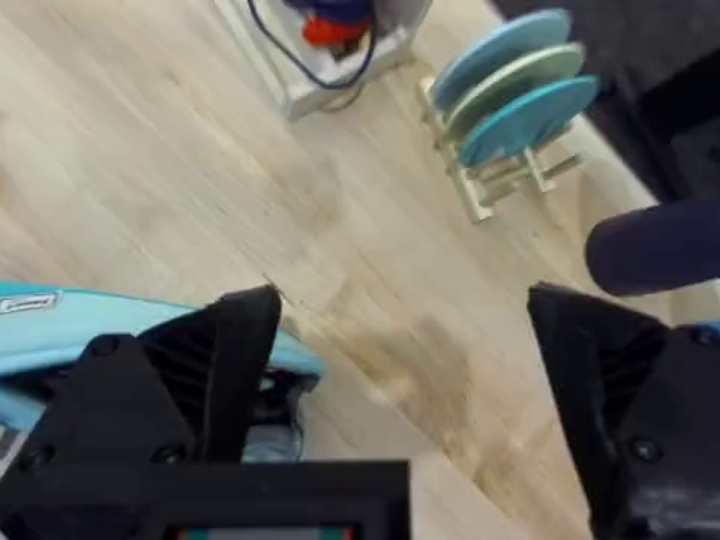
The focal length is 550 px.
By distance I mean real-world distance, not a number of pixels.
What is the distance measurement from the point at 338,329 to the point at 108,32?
0.277m

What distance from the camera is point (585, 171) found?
0.496m

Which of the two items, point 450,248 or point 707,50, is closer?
point 450,248

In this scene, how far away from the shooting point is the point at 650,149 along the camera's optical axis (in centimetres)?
152.8

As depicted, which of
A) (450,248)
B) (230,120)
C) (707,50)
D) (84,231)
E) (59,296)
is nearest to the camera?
(59,296)

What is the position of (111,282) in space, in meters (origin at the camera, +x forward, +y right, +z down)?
(0.397, -0.172, 0.009)

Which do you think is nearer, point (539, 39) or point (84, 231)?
point (539, 39)

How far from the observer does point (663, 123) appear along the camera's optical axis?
1.431 m

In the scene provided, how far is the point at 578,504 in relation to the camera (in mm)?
456

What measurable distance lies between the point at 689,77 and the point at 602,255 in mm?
1115

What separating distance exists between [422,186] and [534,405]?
0.686 feet

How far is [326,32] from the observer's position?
395 millimetres

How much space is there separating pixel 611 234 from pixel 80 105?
0.429m

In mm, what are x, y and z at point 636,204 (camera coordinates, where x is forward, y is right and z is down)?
(506, 265, -62)

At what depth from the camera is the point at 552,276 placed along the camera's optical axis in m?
0.476

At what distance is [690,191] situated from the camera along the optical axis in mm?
1544

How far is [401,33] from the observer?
413mm

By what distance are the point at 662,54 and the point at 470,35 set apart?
1.444 metres

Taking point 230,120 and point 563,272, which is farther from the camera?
point 563,272

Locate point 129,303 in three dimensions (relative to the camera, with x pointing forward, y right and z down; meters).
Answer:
(0.357, -0.144, 0.021)

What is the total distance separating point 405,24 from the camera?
0.406m

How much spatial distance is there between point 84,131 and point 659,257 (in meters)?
0.437

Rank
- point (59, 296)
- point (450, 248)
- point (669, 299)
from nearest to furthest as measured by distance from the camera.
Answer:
point (59, 296) < point (450, 248) < point (669, 299)
